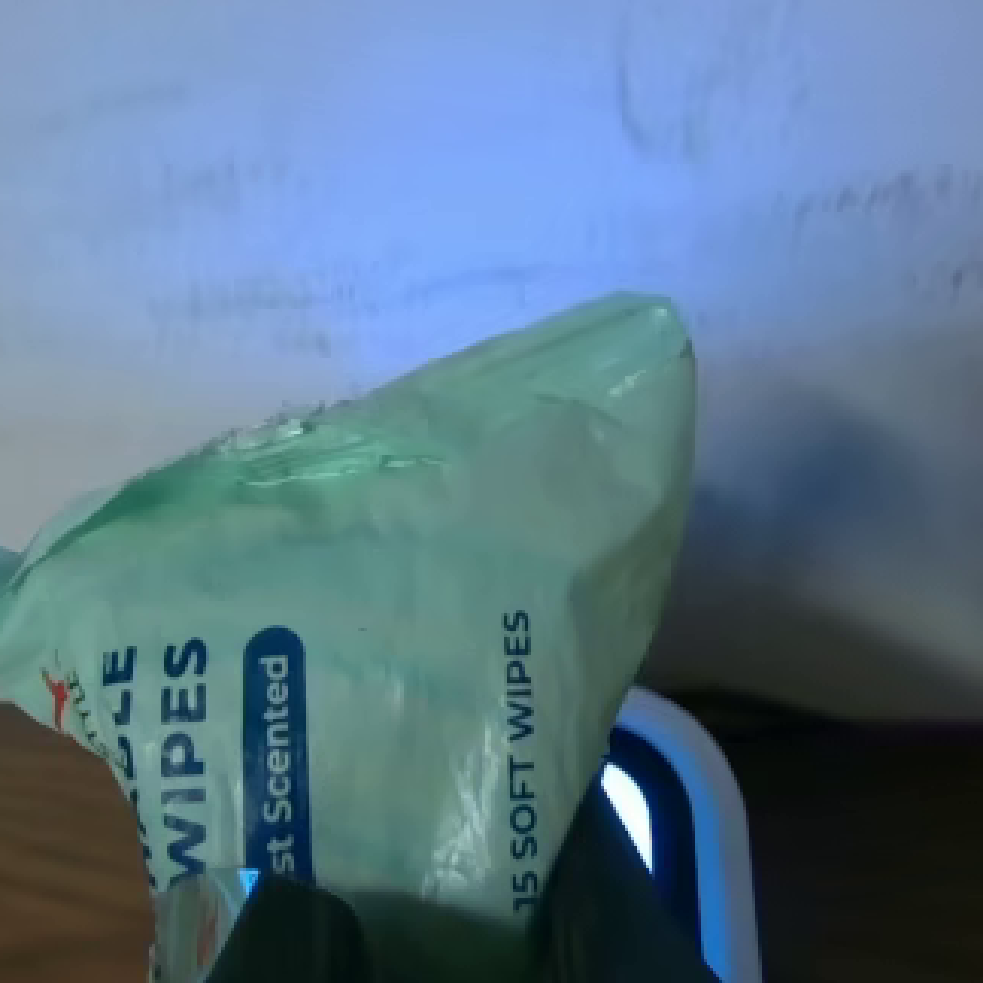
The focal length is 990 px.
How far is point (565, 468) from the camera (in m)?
0.085
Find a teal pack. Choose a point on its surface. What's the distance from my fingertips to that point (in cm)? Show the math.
Where the fingertips would meet: at (416, 872), depth: about 9.5 cm
Teal pack: at (329, 623), depth: about 8.0 cm
Ahead = object depth - fingertip depth = 8.0 - 9.5 = -1.5 cm
Right of the fingertips: about -0.7 cm
Down from the fingertips: about -2.6 cm
Total distance = sqrt(ahead^2 + right^2 + down^2) = sqrt((-1.5)^2 + (-0.7)^2 + (-2.6)^2) = 3.1 cm
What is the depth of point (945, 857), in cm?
21.2
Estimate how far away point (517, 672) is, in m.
0.079
